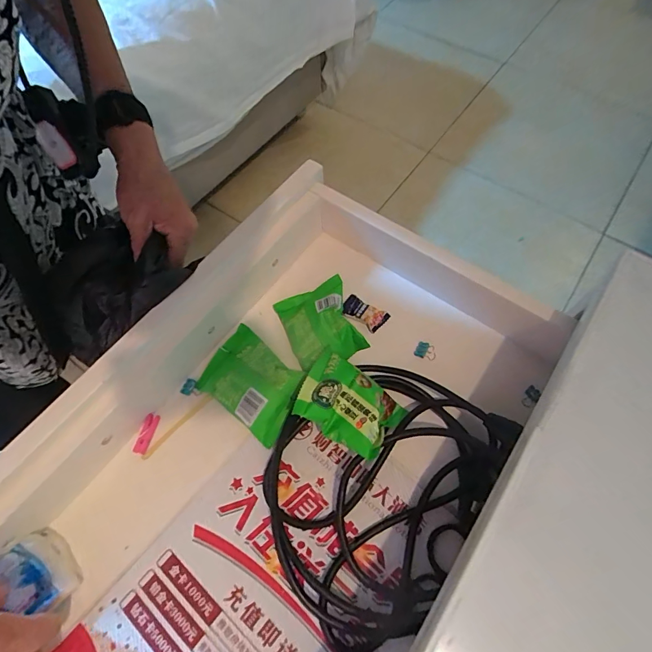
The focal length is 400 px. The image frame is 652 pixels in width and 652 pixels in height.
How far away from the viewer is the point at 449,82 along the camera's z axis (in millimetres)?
1296

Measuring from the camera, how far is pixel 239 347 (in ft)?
1.269

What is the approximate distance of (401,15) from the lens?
1.502m

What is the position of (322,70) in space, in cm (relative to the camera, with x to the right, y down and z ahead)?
(-0.9, -74.9, 117.5)

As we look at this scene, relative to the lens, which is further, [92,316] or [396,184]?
[396,184]

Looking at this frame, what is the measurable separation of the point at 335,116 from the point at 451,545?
1.369 metres

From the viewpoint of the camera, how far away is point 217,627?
30.2 centimetres

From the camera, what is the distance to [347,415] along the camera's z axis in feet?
1.111

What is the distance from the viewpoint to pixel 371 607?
0.304 m

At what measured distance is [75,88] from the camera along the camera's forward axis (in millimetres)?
339

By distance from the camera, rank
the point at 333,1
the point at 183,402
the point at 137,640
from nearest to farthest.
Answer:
1. the point at 137,640
2. the point at 183,402
3. the point at 333,1

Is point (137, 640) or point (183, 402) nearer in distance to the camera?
point (137, 640)

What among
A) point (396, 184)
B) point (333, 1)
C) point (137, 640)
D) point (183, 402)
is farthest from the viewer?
point (396, 184)

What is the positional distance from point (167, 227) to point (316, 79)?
3.506 ft

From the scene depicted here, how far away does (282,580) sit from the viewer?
1.034 ft

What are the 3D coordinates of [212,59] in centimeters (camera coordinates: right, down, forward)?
(-22.4, -52.8, 79.5)

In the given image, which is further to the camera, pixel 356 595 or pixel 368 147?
pixel 368 147

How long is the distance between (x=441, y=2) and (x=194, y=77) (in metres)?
1.155

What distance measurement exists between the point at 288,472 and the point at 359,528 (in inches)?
2.96

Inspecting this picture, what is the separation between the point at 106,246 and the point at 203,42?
609 millimetres

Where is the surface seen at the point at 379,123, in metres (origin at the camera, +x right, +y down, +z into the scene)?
(0.177, -0.665, 1.314)

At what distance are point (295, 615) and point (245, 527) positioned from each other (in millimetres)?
74

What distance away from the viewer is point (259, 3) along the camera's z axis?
820mm
